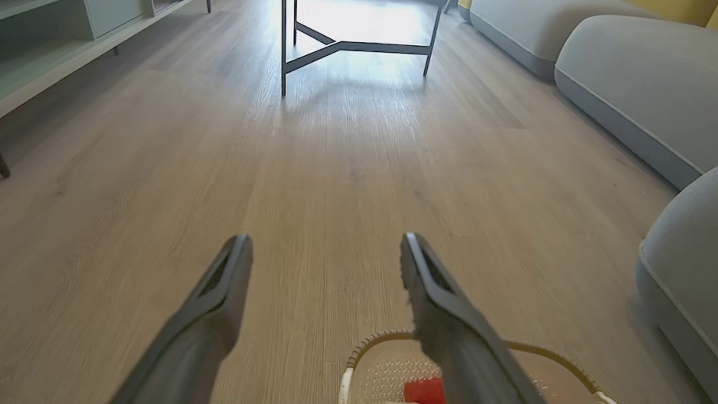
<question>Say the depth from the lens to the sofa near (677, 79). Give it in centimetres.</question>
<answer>I'd say 109.0 cm.</answer>
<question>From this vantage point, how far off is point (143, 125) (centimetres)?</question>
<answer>113.0 cm, roughly.</answer>
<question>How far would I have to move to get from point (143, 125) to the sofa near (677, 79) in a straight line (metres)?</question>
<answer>Approximately 1.591 m.</answer>
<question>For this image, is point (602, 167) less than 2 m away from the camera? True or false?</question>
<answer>True</answer>
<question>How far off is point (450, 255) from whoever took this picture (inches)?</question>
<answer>Estimated at 32.2 in.</answer>
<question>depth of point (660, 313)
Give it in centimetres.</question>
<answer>Close to 65.2 cm.</answer>
